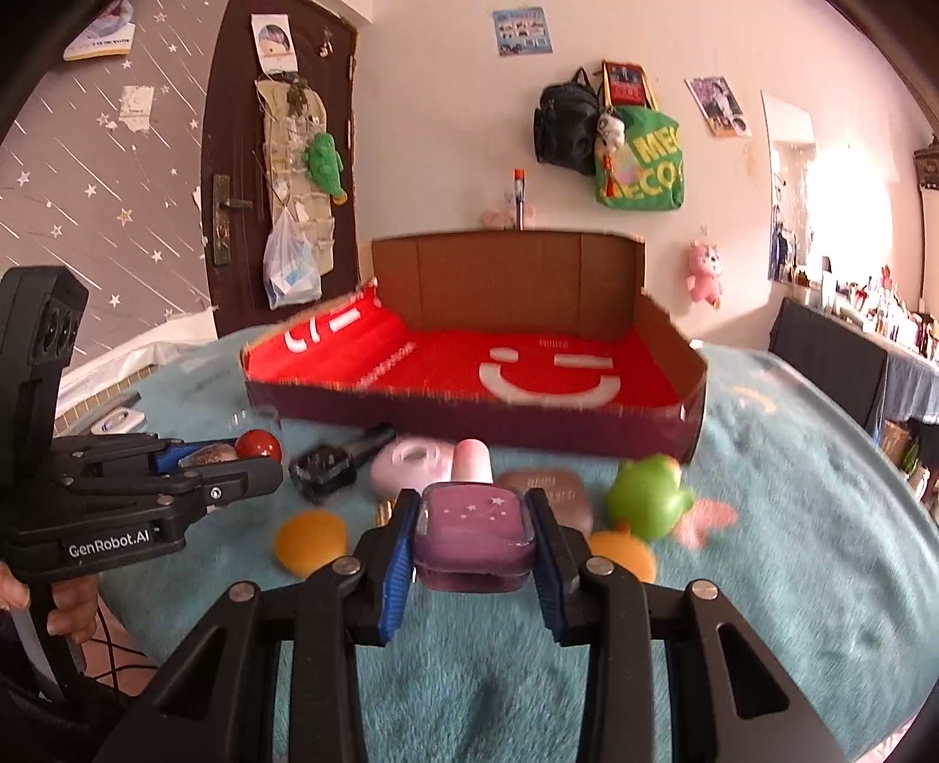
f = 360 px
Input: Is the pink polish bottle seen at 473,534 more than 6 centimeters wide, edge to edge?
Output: no
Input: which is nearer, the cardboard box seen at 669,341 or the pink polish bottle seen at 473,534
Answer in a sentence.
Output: Checking the cardboard box seen at 669,341 against the pink polish bottle seen at 473,534, the one with less depth is the pink polish bottle.
